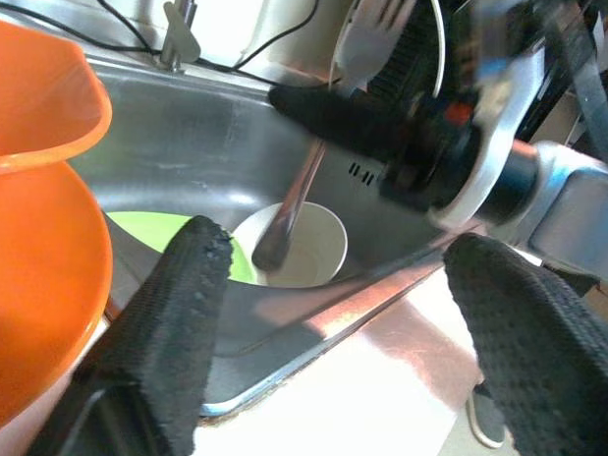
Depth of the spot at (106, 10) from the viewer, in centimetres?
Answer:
47.0 cm
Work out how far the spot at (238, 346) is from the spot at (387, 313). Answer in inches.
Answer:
4.8 in
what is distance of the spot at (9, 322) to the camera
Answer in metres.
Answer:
0.132 m
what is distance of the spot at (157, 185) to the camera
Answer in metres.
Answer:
0.528 m
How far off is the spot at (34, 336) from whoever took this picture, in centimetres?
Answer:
13.1 cm
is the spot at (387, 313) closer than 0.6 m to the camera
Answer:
Yep
